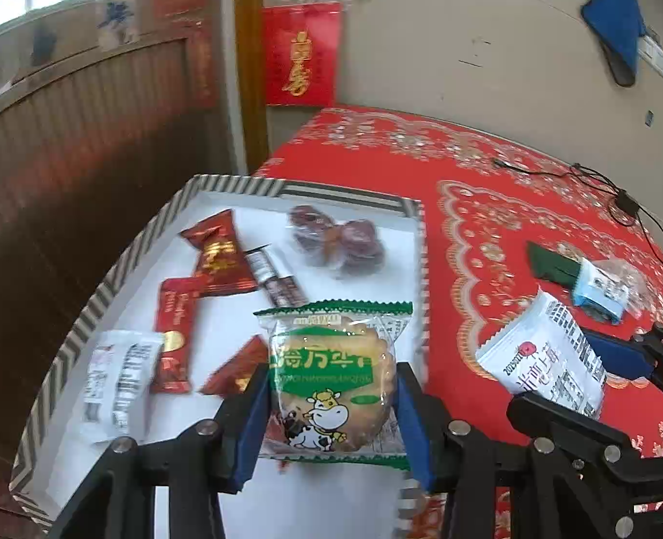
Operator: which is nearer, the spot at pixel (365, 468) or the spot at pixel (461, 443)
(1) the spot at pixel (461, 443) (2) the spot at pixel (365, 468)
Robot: (1) the spot at pixel (461, 443)
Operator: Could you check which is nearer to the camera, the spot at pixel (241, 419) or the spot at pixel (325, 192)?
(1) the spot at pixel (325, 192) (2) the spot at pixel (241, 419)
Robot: (2) the spot at pixel (241, 419)
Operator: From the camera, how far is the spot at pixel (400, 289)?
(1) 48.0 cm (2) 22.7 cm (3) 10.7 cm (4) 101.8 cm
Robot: (2) 22.7 cm
